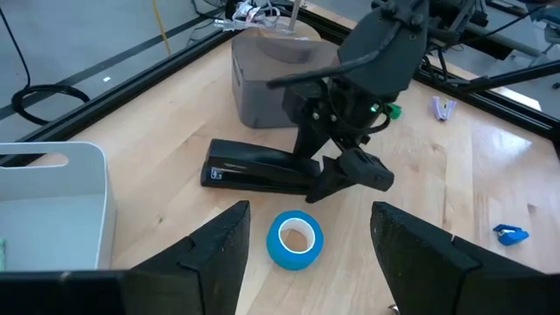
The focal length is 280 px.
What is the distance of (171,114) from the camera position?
1.388ft

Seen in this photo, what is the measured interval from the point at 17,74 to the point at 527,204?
226.3 centimetres

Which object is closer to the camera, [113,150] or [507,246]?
[113,150]

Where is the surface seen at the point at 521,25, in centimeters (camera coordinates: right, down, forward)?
(78.6, -44.4, 92.3)

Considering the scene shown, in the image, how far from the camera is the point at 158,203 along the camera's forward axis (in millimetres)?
328

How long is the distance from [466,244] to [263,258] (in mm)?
268

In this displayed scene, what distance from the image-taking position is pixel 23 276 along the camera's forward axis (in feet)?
0.118

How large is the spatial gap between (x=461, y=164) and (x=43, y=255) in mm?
603

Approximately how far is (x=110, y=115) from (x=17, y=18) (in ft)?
7.842

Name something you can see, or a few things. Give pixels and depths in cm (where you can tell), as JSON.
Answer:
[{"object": "grey bin", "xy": [262, 79]}, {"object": "black stapler", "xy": [254, 168], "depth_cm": 34.3}]

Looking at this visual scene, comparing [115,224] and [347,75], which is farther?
[115,224]

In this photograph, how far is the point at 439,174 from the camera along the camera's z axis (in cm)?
47.2

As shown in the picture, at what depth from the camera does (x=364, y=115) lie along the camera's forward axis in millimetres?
292

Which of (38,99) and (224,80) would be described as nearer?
(224,80)

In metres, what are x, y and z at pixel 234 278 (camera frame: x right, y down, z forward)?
(-0.014, 0.035, 0.084)

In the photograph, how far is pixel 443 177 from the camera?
46.9 centimetres

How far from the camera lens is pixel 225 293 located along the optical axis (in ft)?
0.250

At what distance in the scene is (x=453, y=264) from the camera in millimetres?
62
